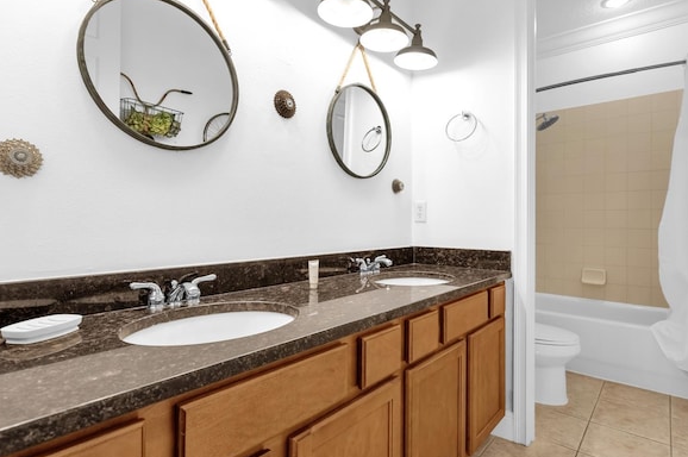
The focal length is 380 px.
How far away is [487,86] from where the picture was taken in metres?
1.98

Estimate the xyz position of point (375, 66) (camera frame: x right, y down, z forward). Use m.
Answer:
(0.17, -0.88, 2.03)

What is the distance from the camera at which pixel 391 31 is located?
160cm

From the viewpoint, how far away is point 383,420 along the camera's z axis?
110cm

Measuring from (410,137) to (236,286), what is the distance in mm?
1435

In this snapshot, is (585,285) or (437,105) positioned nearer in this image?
(437,105)

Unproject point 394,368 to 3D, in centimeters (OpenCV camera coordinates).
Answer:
(15, 42, 114)

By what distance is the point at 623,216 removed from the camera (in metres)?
2.87

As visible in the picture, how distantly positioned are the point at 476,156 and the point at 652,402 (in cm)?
182

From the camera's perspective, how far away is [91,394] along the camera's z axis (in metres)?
0.55

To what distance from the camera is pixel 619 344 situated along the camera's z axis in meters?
2.48

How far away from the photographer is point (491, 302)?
5.57 feet

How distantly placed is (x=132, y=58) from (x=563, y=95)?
3296 mm

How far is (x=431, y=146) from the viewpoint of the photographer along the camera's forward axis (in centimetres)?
221

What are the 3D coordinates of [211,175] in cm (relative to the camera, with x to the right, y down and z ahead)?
(-46, -18, 131)

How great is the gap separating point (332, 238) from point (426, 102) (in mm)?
1069

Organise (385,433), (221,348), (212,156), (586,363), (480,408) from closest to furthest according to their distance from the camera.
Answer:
(221,348) < (385,433) < (212,156) < (480,408) < (586,363)

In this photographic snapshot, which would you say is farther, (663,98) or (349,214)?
(663,98)

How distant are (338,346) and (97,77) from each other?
973 mm

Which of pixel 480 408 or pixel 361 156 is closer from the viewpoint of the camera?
pixel 480 408

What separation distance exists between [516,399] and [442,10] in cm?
215

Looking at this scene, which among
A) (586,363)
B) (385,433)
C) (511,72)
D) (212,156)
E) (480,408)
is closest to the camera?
(385,433)

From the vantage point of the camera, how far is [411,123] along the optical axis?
7.48ft
